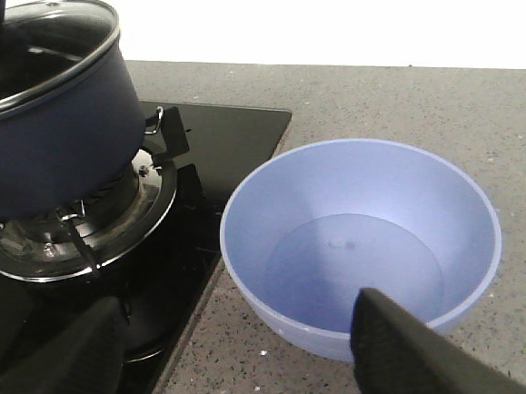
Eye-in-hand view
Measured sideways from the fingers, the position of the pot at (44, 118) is 11.4 centimeters to the left.
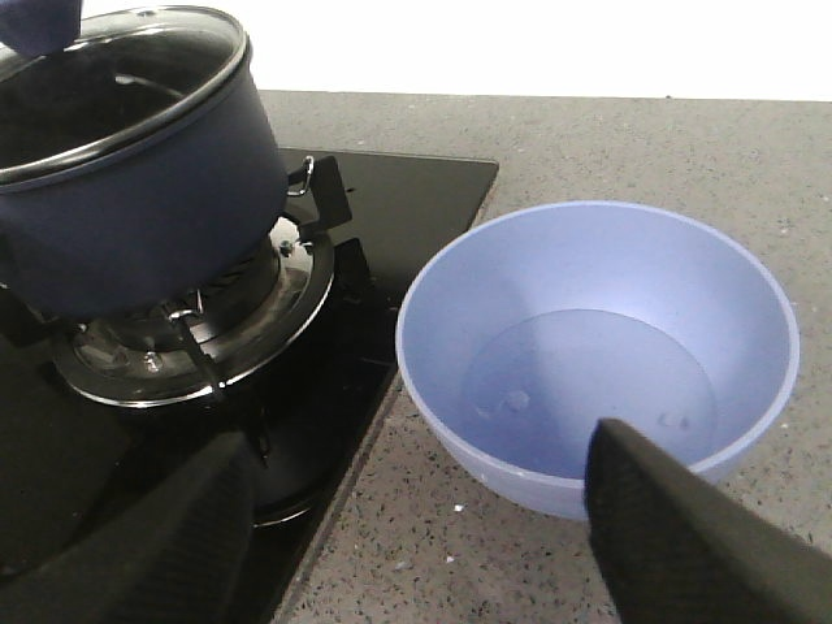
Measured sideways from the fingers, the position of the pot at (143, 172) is 11.4 centimeters to the left.
